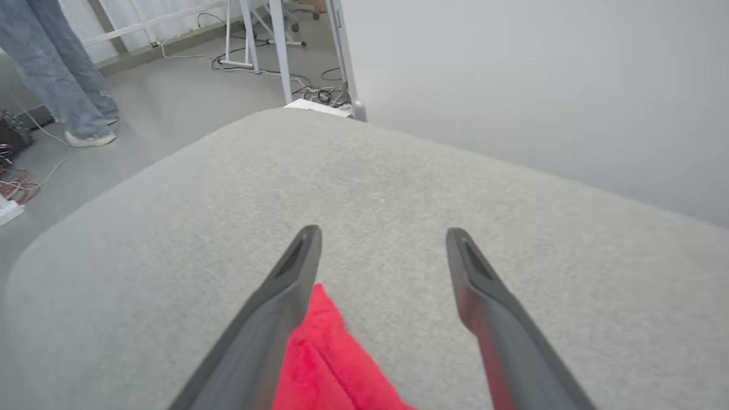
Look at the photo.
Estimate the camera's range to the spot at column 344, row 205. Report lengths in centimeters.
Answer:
35
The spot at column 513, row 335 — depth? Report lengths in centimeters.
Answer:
7
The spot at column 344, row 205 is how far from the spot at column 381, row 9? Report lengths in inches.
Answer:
19
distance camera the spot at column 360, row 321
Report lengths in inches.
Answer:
10
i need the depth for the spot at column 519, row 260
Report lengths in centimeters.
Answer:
27
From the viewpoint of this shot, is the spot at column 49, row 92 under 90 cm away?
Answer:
No
